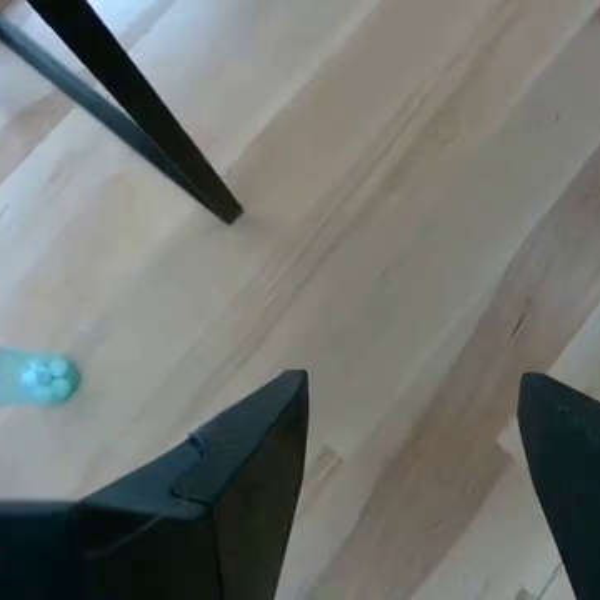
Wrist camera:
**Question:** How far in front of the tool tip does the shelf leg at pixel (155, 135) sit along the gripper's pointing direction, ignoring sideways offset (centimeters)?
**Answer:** ~9.8 cm.

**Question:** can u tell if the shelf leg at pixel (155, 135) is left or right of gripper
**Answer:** Left.

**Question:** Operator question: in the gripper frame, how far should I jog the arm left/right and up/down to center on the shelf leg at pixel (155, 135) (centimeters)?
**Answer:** Left by 8.7 cm, up by 4.7 cm.

